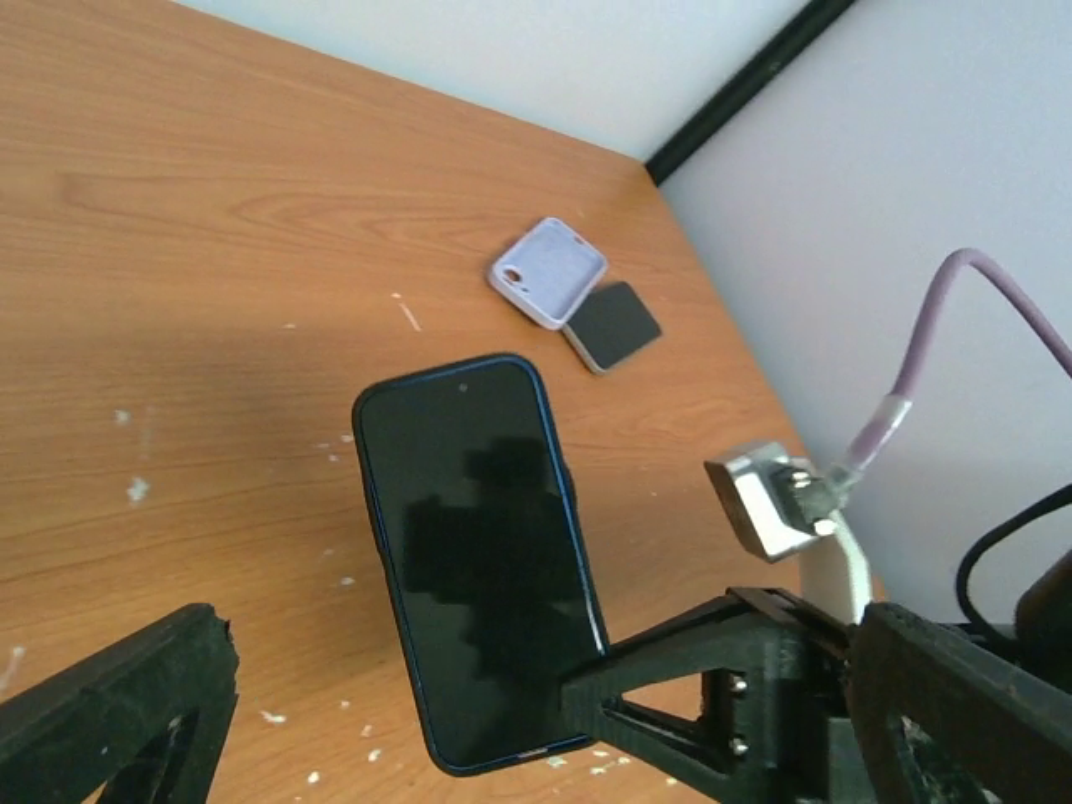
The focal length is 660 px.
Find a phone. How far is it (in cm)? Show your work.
Location: (478, 561)
Endpoints: (437, 369), (534, 757)
Apparent size = sqrt((534 - 437)**2 + (757 - 369)**2) = 400 px
Physical size ~ 15.1 cm
Depth = focal length * physical size / apparent size = 660 * 15.1 / 400 = 24.9 cm
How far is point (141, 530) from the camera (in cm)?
29.4
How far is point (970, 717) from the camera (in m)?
0.067
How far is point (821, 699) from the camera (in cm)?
21.2
